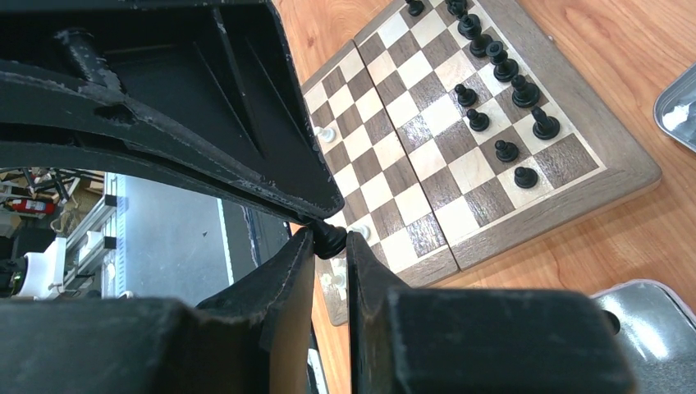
point-to-point distance the surface at column 37, row 203–the surface at column 281, row 107 - 4.30 m
real distance the surface at column 309, row 245 to the surface at column 383, row 109 - 0.26 m
the surface at column 37, row 203 rearward offset from the surface at column 102, row 243 - 2.54 m
